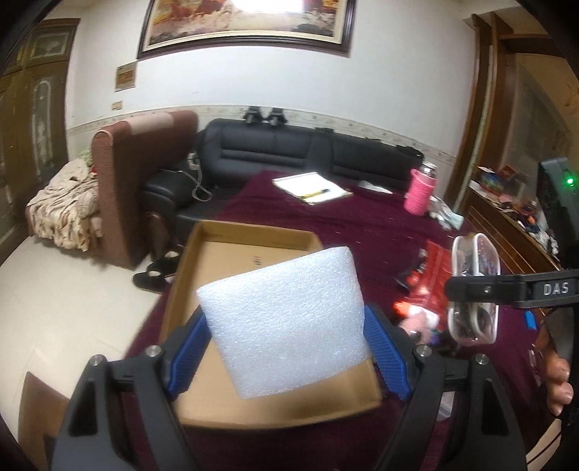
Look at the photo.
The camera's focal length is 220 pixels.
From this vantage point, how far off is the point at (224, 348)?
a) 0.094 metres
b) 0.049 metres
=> a
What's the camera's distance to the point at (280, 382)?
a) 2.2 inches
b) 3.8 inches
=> b
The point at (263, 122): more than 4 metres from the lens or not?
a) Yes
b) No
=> b
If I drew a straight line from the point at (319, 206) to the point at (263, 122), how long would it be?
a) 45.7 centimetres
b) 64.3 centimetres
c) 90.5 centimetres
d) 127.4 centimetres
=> d
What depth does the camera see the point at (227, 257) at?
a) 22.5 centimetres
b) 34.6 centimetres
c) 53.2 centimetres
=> b
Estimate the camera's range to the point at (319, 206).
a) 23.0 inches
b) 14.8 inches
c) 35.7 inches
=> a
